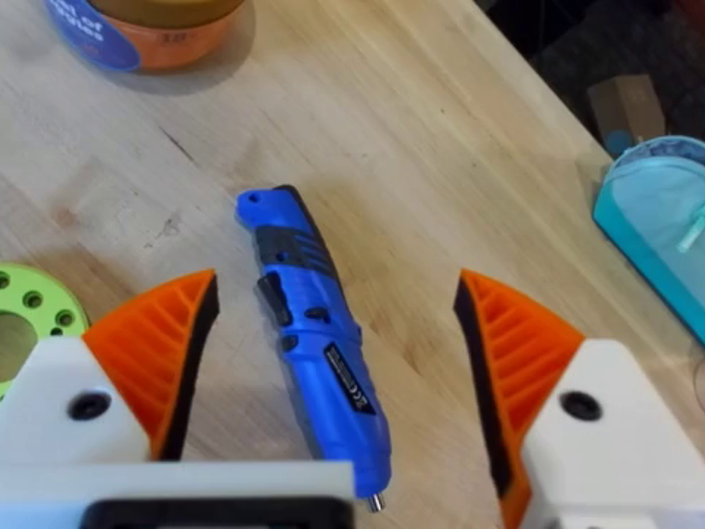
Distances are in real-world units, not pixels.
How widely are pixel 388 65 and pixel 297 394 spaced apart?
269 mm

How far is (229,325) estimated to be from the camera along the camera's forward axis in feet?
1.131

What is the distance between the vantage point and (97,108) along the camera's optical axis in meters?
0.332

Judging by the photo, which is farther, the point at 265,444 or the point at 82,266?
the point at 265,444

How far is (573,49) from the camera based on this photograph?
1.703 m

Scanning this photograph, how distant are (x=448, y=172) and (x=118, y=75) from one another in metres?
0.258

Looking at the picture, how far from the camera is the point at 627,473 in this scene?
104 mm

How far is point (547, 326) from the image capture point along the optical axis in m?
0.149

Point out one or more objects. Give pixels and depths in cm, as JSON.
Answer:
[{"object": "blue screwdriver", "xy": [316, 346], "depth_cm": 32.9}]

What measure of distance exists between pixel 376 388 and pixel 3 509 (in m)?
0.309

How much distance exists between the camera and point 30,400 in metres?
0.111

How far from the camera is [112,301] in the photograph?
317 millimetres

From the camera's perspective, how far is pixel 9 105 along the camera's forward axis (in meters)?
0.310

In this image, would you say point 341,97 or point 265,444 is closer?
point 265,444

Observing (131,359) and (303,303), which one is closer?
(131,359)

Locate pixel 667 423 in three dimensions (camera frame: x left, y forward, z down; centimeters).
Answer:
(-6.5, 11.6, 3.3)

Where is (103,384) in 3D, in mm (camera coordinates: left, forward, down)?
(55, 117, 27)

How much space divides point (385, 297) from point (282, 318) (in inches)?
3.74
